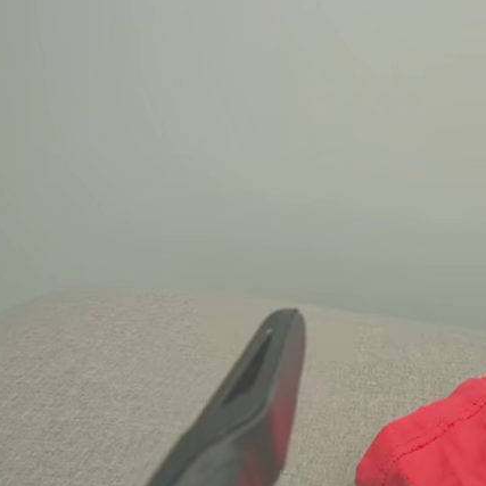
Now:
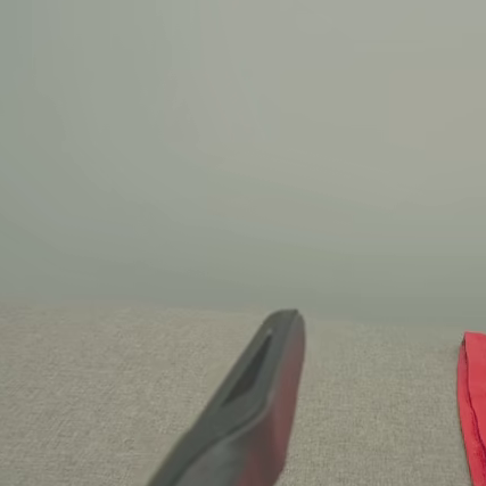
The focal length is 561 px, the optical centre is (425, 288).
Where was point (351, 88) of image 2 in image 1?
[461, 100]
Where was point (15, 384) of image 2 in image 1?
[177, 367]
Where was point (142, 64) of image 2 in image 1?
[268, 73]
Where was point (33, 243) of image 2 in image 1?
[156, 235]
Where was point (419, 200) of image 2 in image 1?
out of view
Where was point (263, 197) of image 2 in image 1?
[369, 202]
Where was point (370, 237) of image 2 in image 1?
[468, 245]
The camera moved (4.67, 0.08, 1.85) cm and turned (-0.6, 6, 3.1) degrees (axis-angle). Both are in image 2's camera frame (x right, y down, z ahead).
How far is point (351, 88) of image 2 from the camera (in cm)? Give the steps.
Same point in image 1: (461, 100)
Lens distortion: small
Without the rotation = (461, 100) rotated by (0.6, -6, -3.1) degrees = (392, 93)
Disparity in x = 392 - 351 = 41 px
Pixels from centre = 392 - 425 = -33 px
Depth = (focal length * move right - pixels from centre * move ahead) / disparity = (561 * 4.67 - (-33) * 1.85) / 41 = (2619.87 - (-61.05)) / 41 = 2680.92 / 41 = 65.4 cm
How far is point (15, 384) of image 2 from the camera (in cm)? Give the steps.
Same point in image 1: (177, 367)
Lens distortion: too large to triangulate
Depth by eye: about 32.2 cm
